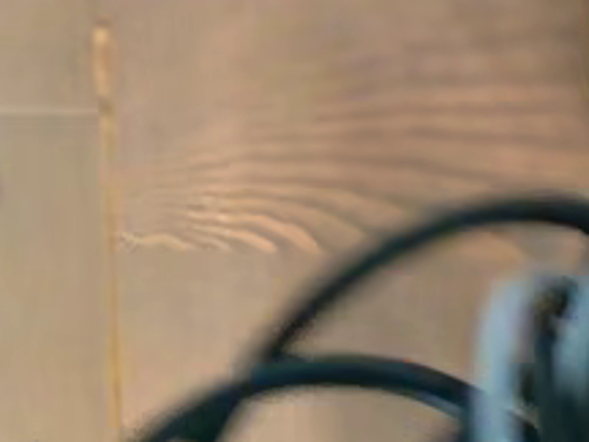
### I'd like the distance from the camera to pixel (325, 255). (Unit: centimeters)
42.8

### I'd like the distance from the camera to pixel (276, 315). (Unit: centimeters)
49.4

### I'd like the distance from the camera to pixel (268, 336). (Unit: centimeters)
50.7

